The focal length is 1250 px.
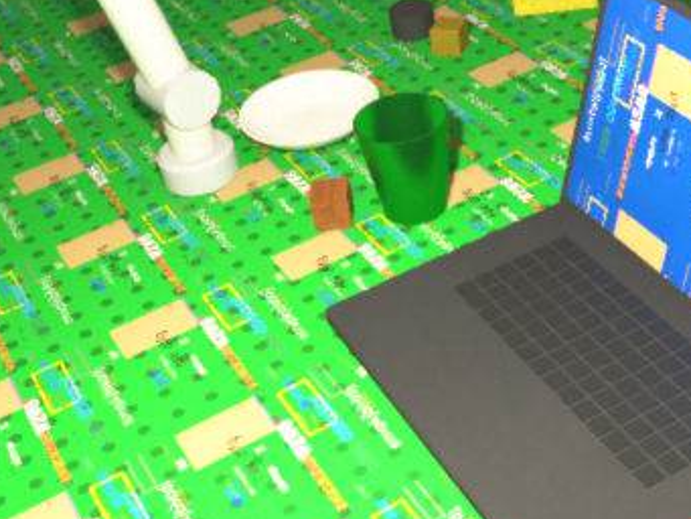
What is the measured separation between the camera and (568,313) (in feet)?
3.228

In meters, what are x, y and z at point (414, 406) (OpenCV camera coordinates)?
(0.051, 0.109, 0.935)

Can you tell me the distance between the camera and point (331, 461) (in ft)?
3.033

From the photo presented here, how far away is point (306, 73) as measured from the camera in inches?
52.43

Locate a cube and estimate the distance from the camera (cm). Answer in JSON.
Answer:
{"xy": [331, 203], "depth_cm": 112.8}

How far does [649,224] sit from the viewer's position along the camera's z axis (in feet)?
3.256

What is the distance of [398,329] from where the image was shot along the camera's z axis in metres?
1.006

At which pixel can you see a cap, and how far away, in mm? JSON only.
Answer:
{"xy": [412, 19], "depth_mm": 1386}

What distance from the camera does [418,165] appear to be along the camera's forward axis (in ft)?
3.548

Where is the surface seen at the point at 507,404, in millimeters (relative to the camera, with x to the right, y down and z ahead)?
(119, 106, 919)

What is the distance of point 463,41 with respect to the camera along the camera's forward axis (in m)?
1.358

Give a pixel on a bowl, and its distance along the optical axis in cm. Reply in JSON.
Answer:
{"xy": [306, 108], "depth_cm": 131.9}

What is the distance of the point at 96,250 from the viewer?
118.8 cm
